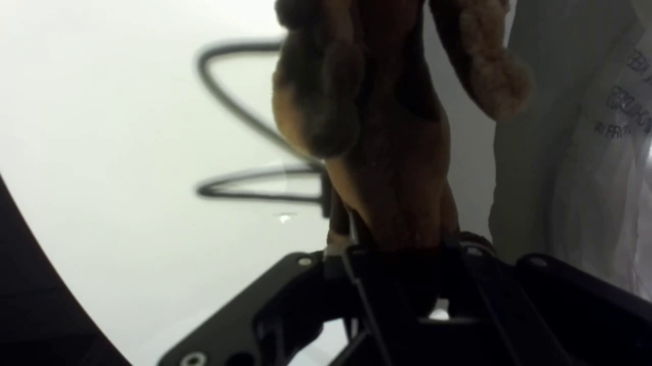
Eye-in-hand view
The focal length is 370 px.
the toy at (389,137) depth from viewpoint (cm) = 13.2
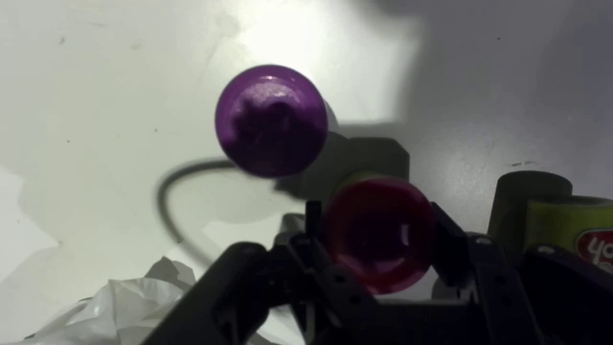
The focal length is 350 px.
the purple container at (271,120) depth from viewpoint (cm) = 13.6
